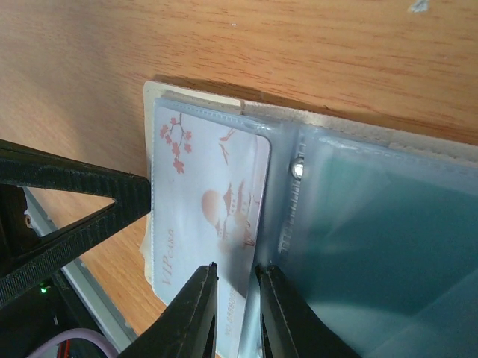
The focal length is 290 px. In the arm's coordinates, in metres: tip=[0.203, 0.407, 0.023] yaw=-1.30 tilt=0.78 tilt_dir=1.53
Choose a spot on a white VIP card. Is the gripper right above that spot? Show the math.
White VIP card: at (210, 167)
Spot straight below the gripper: (238, 280)
Error right in the picture ≈ -0.013 m
Error up in the picture ≈ 0.036 m
Picture right, in the arm's axes = (cos(yaw), sin(yaw)) = (cos(-1.30), sin(-1.30)) = (0.267, -0.964)
Picture up, in the arm's axes = (-sin(yaw), cos(yaw)) = (0.964, 0.267)
Move = error right * picture right + error up * picture up = -0.013 * (0.267, -0.964) + 0.036 * (0.964, 0.267) = (0.031, 0.022) m
Goal = tip + move = (0.203, 0.407) + (0.031, 0.022) = (0.234, 0.429) m
Distance to move = sqrt(0.031^2 + 0.022^2) = 0.038 m
Lined up (within 0.02 m)? 0.038 >= 0.02, so no
